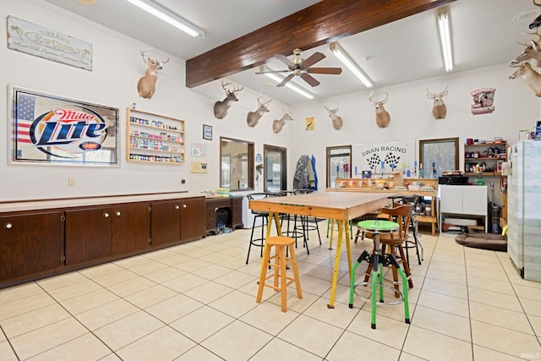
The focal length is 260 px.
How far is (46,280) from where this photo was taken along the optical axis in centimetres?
318

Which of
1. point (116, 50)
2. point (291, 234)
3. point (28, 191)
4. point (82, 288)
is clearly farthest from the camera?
point (291, 234)

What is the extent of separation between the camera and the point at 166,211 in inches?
177

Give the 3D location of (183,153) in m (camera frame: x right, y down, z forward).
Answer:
(-1.83, -0.57, 5.40)

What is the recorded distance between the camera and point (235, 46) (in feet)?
15.2

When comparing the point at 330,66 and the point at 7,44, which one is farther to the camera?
the point at 330,66

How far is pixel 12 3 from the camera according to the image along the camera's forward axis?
10.9 ft

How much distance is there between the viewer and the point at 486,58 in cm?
532

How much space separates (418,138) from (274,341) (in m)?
6.36

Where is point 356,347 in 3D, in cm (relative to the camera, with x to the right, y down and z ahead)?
(64, 125, 191)

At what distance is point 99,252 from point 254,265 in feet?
7.26

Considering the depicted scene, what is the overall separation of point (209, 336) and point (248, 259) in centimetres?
191

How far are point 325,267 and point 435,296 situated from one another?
1.31 meters

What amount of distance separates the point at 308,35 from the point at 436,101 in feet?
13.8

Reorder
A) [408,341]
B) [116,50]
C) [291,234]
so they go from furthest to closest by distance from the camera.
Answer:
[291,234] > [116,50] > [408,341]

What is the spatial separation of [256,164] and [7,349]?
6105mm

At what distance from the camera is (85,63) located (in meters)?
3.99

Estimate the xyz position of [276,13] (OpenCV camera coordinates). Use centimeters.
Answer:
(10, -253, 389)

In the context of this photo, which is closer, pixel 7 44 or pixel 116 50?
pixel 7 44

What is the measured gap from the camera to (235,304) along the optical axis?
2549mm

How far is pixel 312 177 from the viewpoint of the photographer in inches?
326

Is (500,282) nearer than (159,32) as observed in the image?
Yes

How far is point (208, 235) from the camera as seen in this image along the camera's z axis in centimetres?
554
